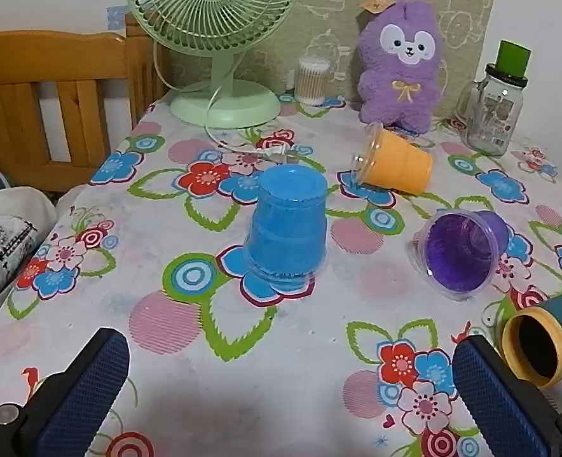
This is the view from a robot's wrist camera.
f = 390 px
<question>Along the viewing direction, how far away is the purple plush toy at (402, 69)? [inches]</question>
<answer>21.2</answer>
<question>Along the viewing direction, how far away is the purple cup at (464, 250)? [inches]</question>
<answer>14.0</answer>
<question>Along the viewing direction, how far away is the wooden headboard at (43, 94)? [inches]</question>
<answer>26.2</answer>
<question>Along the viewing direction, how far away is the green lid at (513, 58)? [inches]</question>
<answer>18.6</answer>
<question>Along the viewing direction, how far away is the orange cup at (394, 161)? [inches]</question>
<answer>16.1</answer>
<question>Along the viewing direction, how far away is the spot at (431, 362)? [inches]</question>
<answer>10.6</answer>
